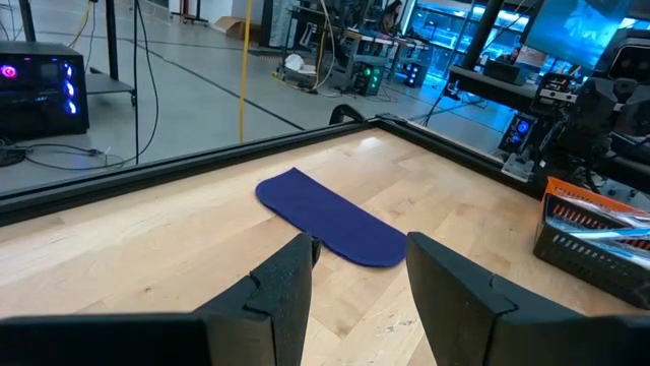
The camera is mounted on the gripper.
Query: Relative to the hand, does the black basket near (599, 267) fall on the left or right? Return JSON.
Result: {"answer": "right"}
Query: In the gripper's camera frame: up or down to point at the black basket near (599, 267)? Return JSON.
Result: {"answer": "down"}
Query: How far forward along the gripper's axis does the black basket near (599, 267) sit relative to the gripper's fingertips, in centimetres? Return JSON.
Result: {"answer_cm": 23.3}
